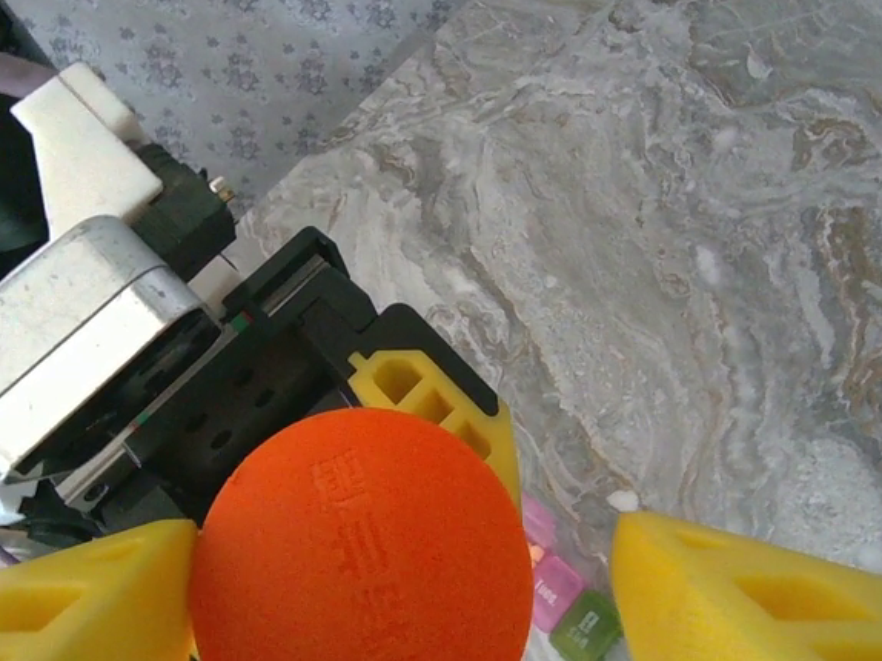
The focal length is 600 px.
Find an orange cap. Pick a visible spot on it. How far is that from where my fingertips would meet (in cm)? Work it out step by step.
Where the fingertips would meet: pixel (408, 544), depth ≈ 9.3 cm
Orange cap: pixel (363, 554), depth ≈ 8.4 cm
Forward = object depth - fingertip depth = 8.4 - 9.3 = -0.9 cm
Right of the fingertips ≈ -0.6 cm
Down from the fingertips ≈ -0.2 cm
Distance = √(forward² + right² + down²) = √((-0.9)² + (-0.6)² + (-0.2)²) = 1.1 cm
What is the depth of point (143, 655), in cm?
7.4
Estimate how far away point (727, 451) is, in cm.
37.3
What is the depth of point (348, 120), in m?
0.707
